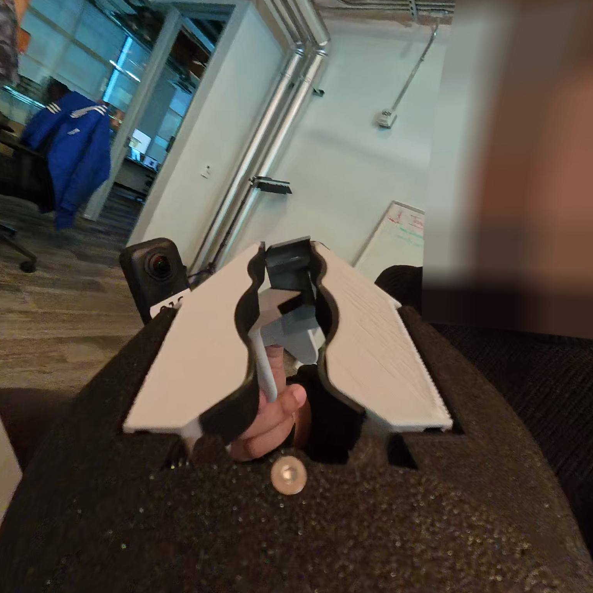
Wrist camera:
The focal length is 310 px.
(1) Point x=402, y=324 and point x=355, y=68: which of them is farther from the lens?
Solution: Point x=355, y=68
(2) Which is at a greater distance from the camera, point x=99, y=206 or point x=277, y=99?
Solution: Point x=99, y=206
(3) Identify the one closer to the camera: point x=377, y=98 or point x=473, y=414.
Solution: Point x=473, y=414
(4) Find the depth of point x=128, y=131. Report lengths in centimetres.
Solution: 323 centimeters
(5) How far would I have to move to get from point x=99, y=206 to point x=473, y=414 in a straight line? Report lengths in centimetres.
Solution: 417 centimeters
